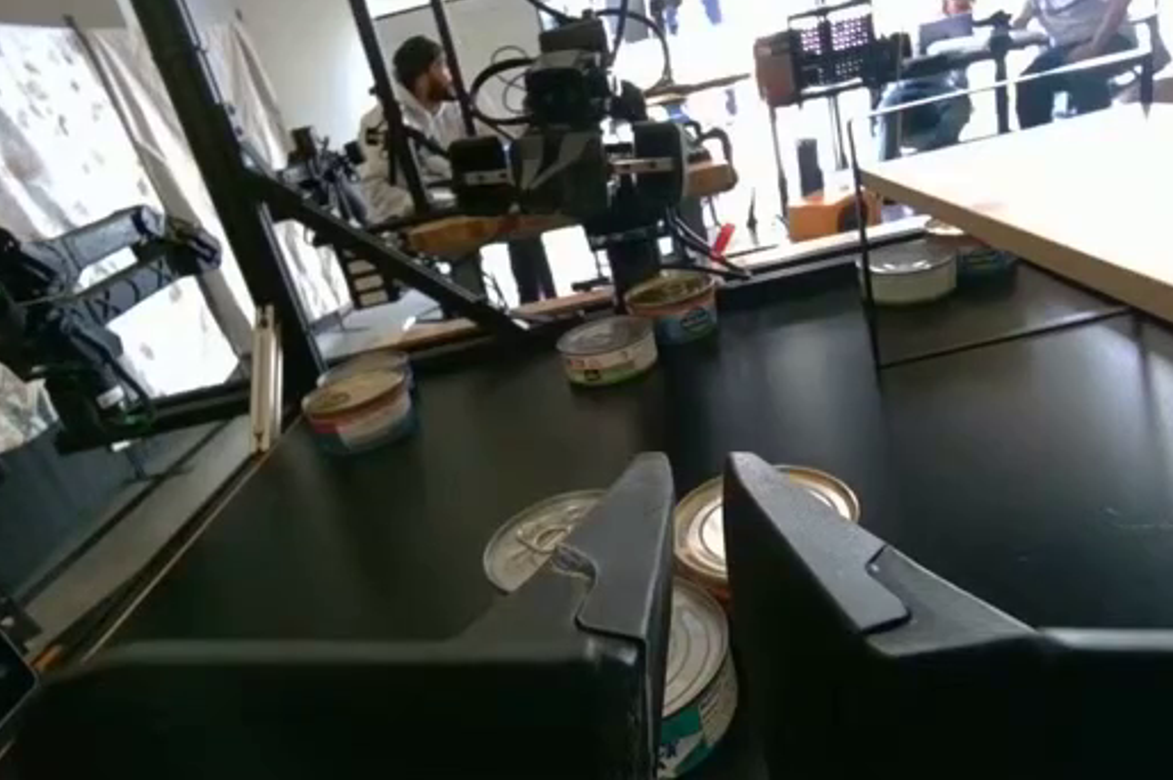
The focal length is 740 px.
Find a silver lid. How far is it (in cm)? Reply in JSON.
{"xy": [530, 537], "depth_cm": 39.4}
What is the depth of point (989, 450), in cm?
42.8
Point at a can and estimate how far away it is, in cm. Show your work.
Position in the image: (610, 350)
Edge pixels: (565, 365), (654, 335)
Size in the image = √((654 − 565)² + (365 − 335)²) = 94 px
Real size ≈ 8.2 cm
Distance = focal length × real size / size in the image = 740 × 8.2 / 94 = 64.6 cm
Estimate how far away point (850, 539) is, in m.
0.08
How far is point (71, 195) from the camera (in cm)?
166.3
